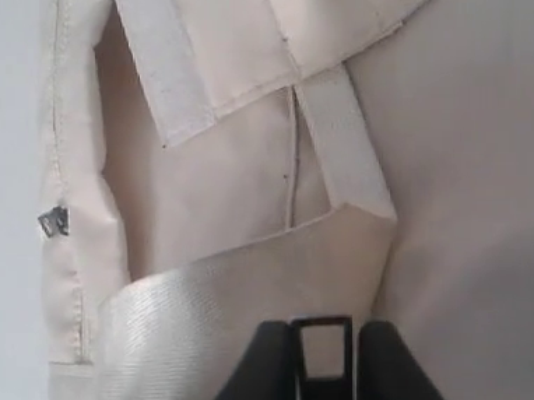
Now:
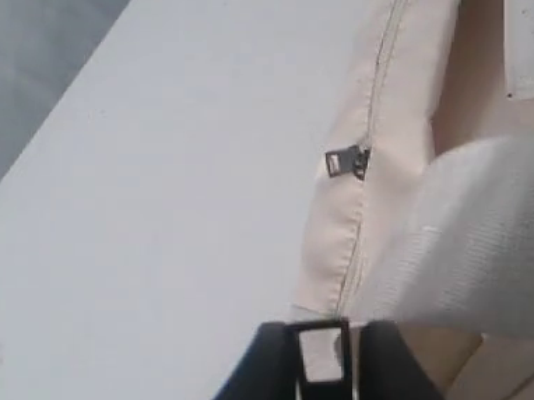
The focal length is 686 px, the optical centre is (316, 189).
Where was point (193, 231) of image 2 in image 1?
out of view
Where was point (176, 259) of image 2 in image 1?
out of view
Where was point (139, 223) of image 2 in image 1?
out of view
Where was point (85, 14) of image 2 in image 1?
out of view
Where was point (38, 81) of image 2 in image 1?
out of view
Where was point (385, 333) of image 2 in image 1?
on the gripper
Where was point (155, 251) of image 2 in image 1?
out of view
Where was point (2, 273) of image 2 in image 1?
out of view
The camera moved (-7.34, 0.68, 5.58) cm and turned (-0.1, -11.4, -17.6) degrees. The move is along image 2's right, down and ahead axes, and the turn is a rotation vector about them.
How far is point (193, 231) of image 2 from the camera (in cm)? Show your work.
Match in image 1: out of view, so can't triangulate
Estimated depth: about 39.5 cm
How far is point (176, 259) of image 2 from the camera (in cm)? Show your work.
Match in image 1: out of view, so can't triangulate
Estimated depth: about 39.8 cm
